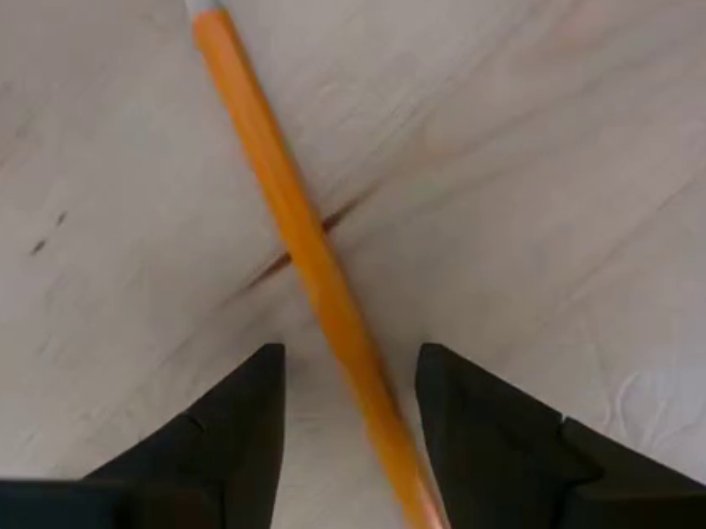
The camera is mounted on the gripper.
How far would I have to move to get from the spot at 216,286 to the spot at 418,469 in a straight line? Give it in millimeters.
about 52 mm
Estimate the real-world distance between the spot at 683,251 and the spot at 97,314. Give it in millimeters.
about 108 mm
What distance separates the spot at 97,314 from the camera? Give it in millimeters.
about 97 mm
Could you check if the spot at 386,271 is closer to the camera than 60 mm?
no
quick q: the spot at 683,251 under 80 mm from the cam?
no
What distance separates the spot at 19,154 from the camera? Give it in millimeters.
about 93 mm
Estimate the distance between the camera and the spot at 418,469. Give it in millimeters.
about 105 mm
